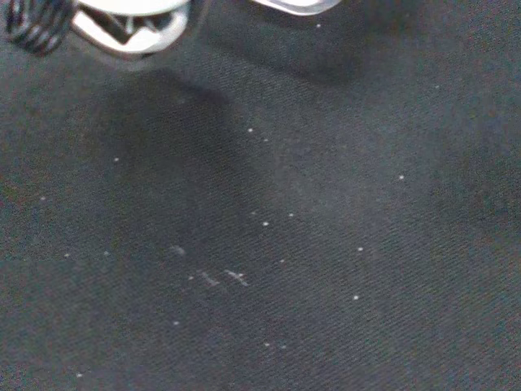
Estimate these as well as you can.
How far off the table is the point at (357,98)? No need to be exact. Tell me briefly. Its height is 0.00 meters.
